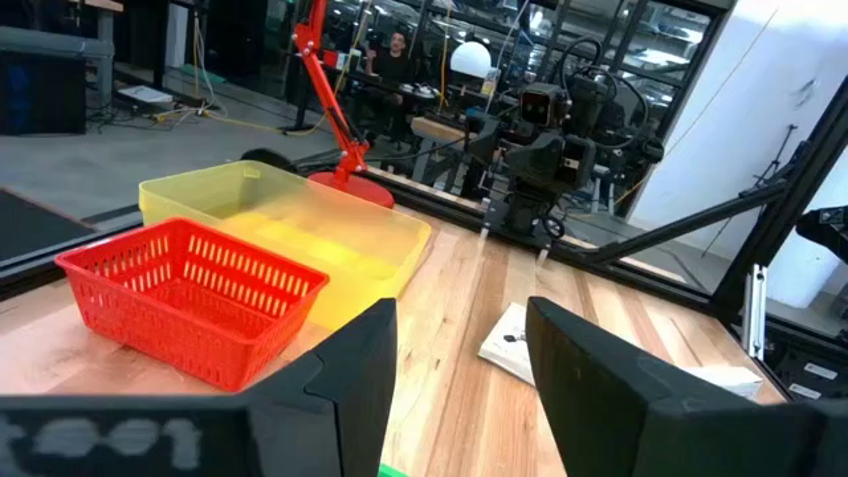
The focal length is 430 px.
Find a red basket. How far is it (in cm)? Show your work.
Location: (187, 293)
Endpoints: (156, 357), (209, 228)
Span in the image = √((209 − 156)² + (357 − 228)²) = 139 px
True span ≈ 11.1 cm
Distance = focal length × true span / span in the image = 430 × 11.1 / 139 = 34.3 cm
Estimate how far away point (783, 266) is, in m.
3.330
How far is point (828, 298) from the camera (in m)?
3.524
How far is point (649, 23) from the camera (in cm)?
399.1
